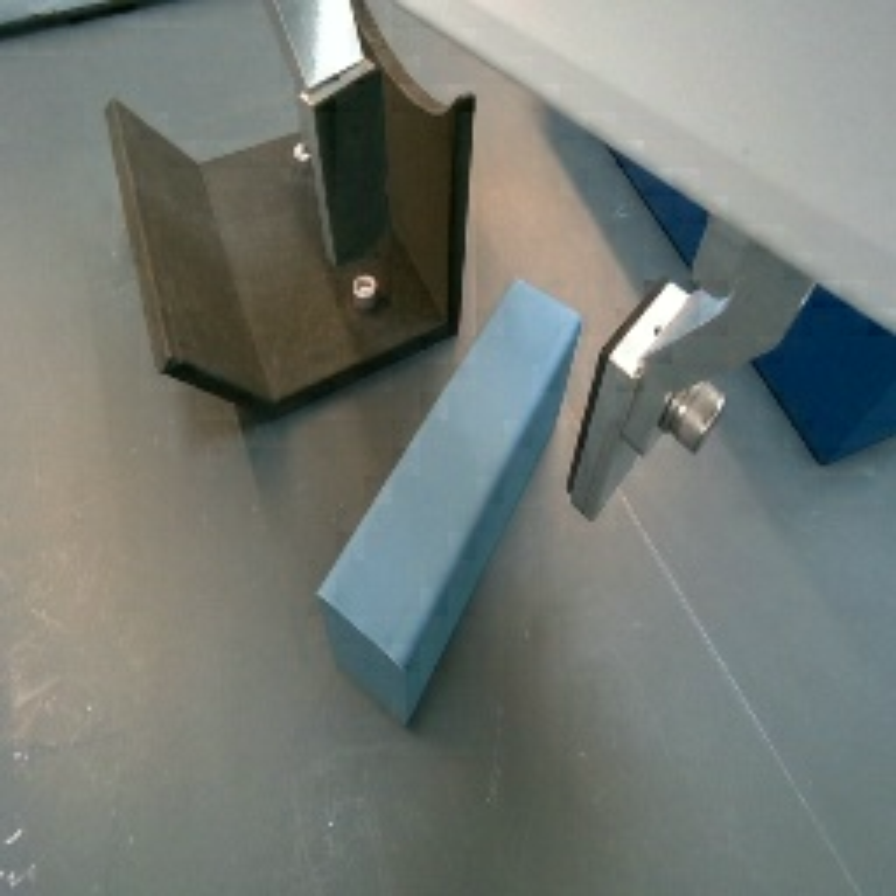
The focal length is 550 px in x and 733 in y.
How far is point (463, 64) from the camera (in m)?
0.312
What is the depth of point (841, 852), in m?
0.144
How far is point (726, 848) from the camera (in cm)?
14.3
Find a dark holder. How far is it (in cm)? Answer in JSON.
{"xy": [246, 285], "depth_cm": 22.0}
